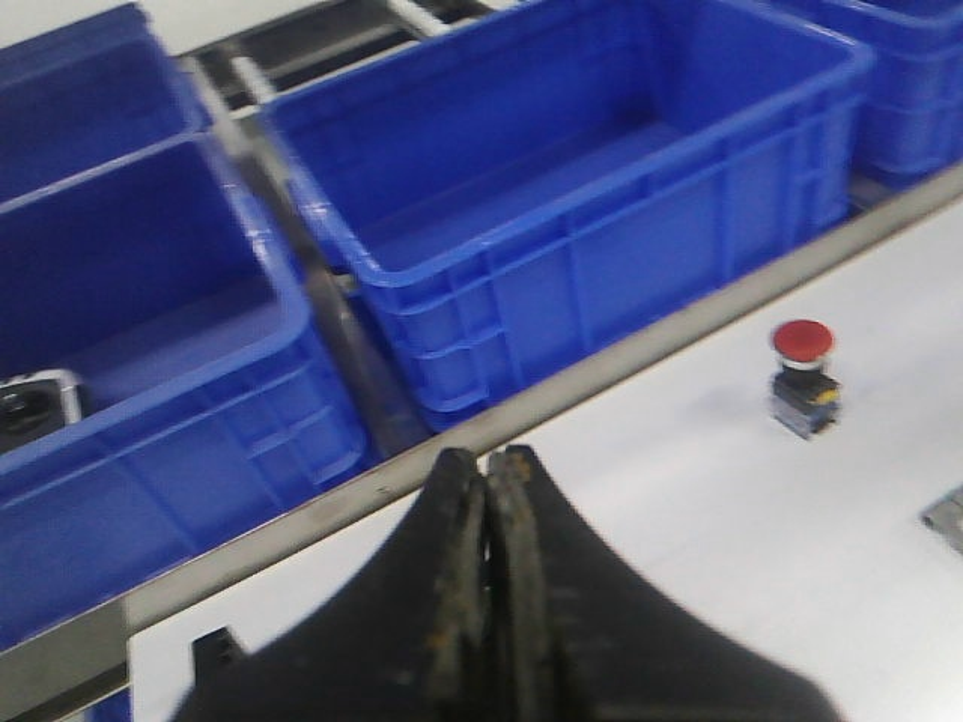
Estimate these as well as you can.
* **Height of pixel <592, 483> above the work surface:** 0.0cm
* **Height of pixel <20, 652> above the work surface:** 3.6cm
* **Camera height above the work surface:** 41.1cm
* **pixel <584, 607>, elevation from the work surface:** 34.6cm
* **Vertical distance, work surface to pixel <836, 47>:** 18.4cm
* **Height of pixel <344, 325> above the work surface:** 5.8cm
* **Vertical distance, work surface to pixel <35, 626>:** 4.2cm
